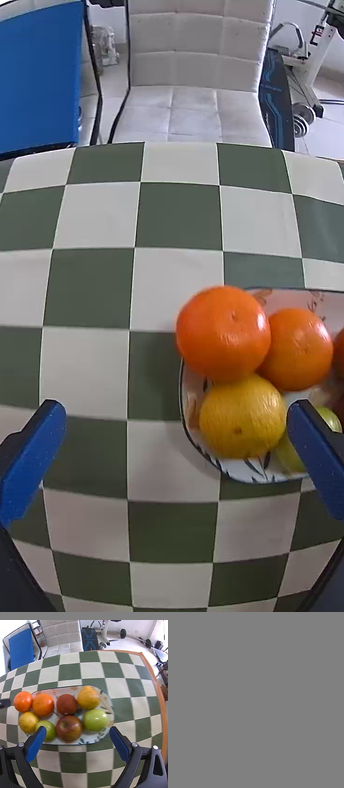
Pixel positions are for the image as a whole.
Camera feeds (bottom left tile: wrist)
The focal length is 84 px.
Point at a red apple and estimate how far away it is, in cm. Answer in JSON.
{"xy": [69, 728], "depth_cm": 16.6}
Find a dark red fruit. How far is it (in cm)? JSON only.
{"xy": [66, 704], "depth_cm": 18.8}
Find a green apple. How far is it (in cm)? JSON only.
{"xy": [49, 731], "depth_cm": 17.5}
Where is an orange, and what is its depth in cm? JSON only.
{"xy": [23, 701], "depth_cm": 18.7}
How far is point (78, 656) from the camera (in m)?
0.298
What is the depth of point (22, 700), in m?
0.186
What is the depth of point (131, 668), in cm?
26.7
